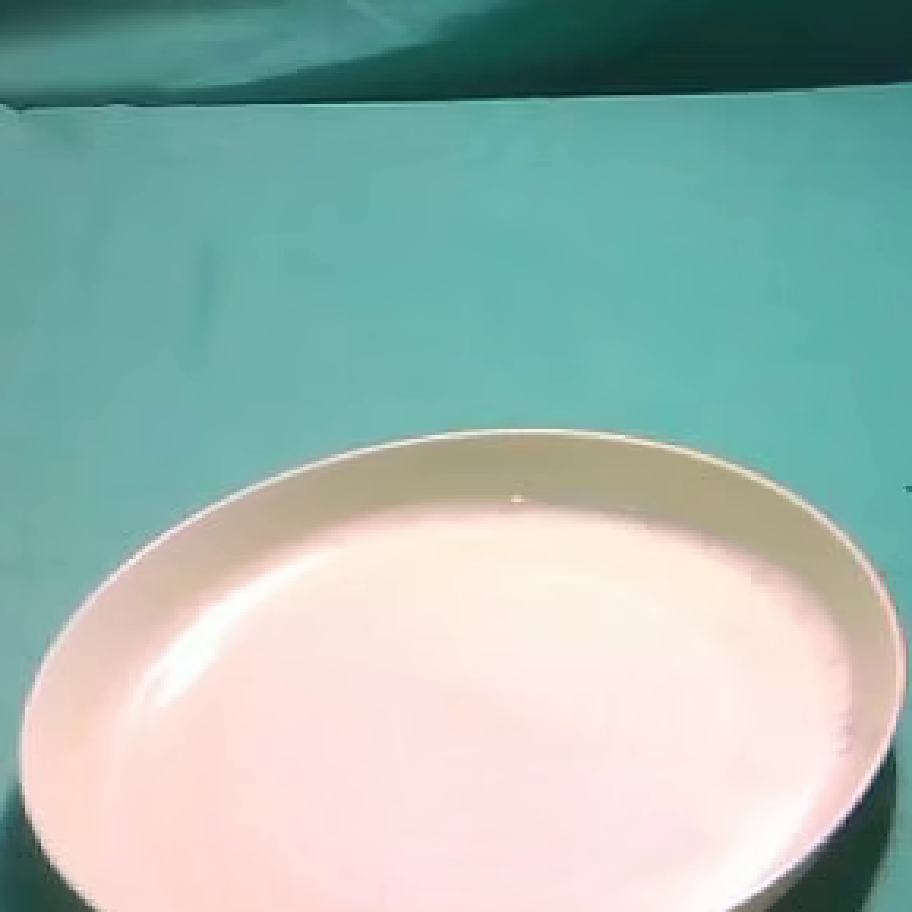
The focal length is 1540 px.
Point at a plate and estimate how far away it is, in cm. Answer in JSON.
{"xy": [459, 721], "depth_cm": 35.1}
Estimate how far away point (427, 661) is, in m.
0.367
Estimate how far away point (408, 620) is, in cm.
38.0
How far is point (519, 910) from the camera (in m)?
0.306
